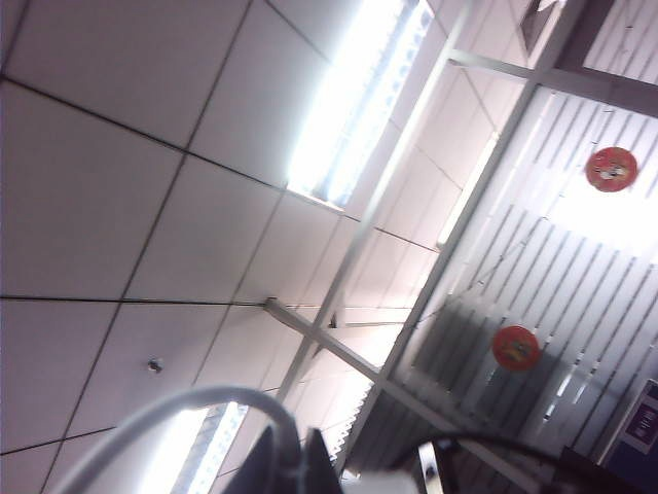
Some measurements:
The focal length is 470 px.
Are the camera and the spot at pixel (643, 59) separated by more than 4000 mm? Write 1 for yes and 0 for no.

0

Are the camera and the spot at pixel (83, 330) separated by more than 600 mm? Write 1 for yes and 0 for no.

1

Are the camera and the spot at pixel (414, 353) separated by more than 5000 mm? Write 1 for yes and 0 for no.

0

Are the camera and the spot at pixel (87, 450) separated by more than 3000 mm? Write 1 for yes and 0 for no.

0

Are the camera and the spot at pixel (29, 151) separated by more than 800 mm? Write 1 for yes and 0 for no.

1

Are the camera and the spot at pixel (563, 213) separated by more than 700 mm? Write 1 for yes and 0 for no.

1

